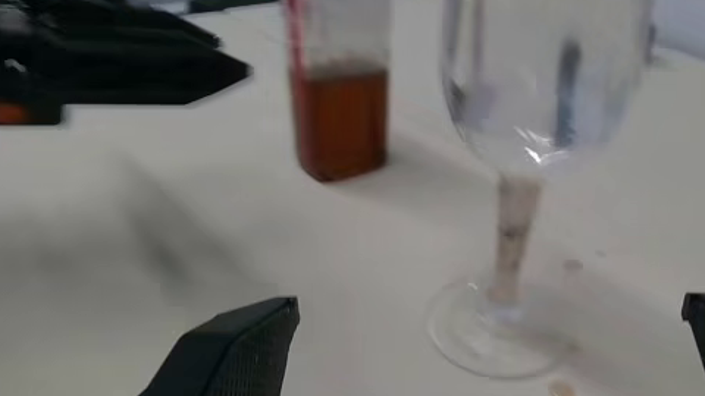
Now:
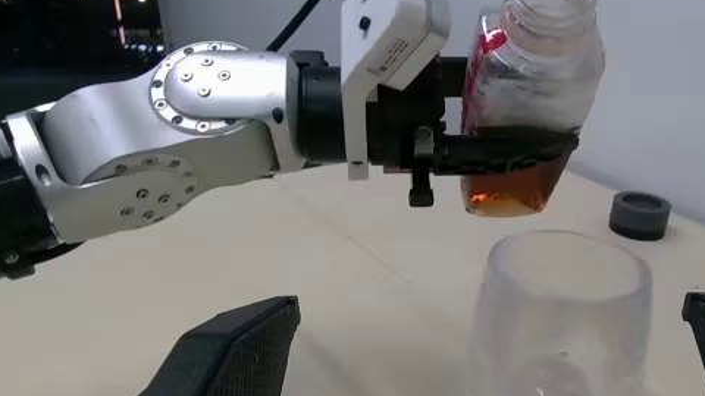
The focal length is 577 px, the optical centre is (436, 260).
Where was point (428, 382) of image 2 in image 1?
[399, 176]
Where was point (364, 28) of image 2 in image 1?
out of view
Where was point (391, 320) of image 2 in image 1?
hidden
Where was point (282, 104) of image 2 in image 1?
out of view
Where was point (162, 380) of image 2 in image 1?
on the gripper
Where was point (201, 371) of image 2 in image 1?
on the gripper
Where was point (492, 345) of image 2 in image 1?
out of view
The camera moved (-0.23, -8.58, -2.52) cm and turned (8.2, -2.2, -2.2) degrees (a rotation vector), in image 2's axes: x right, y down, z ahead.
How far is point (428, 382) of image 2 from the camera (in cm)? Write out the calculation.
In image 1: (399, 176)
Lens distortion: small
Corrected for the turn = (399, 176) rotated by (-8.2, 2.2, 2.2) degrees = (423, 258)
Disparity in y = 258 - 382 = -124 px
Pixels from centre = 258 - 260 = -2 px
Depth = (focal length * move down - pixels from centre * move ahead) / disparity = (577 * (-8.58) - (-2) * (-2.52)) / (-124) = (-4950.66 - 5.04) / (-124) = -4955.7 / (-124) = 40.0 cm
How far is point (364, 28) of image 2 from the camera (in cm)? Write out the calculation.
In image 1: out of view, so can't triangulate
Estimated depth: about 22.0 cm
